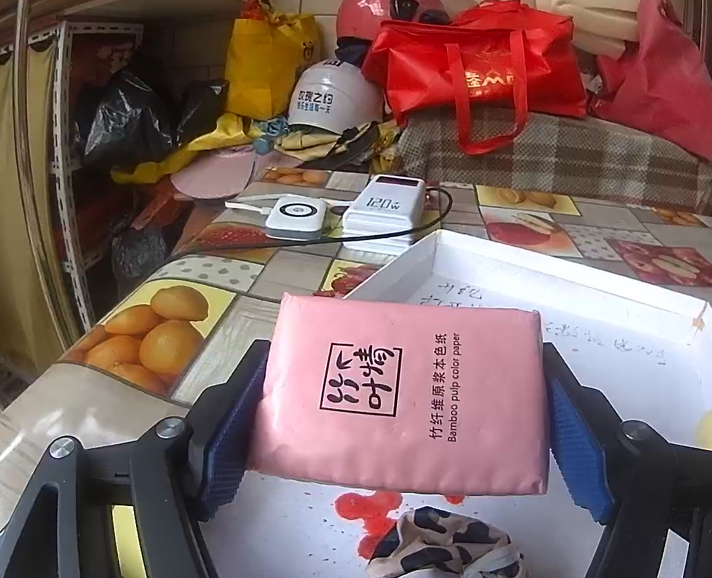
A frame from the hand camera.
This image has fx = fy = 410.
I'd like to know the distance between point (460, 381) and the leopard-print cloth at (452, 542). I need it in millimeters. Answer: Around 71 millimetres
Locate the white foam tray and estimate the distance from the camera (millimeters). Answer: (572, 293), 292 millimetres
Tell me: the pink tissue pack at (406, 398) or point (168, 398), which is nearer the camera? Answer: The pink tissue pack at (406, 398)
